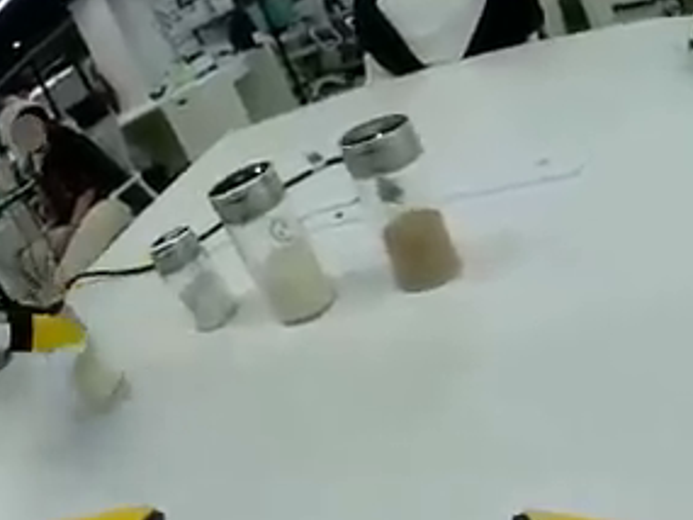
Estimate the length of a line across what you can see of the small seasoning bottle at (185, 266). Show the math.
Real span: about 9.5 cm
Edge pixels: (165, 233), (220, 325)
Span in the image = sqrt((220 - 165)^2 + (325 - 233)^2) = 107 px
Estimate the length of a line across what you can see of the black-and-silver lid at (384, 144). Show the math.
Real span: about 5.1 cm
Edge pixels: (344, 161), (414, 133)
Span in the image = sqrt((414 - 344)^2 + (161 - 133)^2) = 75 px
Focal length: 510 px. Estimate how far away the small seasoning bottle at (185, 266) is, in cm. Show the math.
Distance = focal length * real span / span in the image = 510 * 9.5 / 107 = 45.3 cm
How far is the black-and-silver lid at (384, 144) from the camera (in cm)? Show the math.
Distance = focal length * real span / span in the image = 510 * 5.1 / 75 = 34.7 cm
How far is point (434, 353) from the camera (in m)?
0.321
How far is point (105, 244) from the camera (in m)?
2.091
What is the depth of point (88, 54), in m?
4.982
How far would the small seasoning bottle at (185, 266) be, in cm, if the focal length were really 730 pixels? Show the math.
Distance = focal length * real span / span in the image = 730 * 9.5 / 107 = 64.8 cm
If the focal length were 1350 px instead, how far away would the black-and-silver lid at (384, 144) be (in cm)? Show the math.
Distance = focal length * real span / span in the image = 1350 * 5.1 / 75 = 91.8 cm
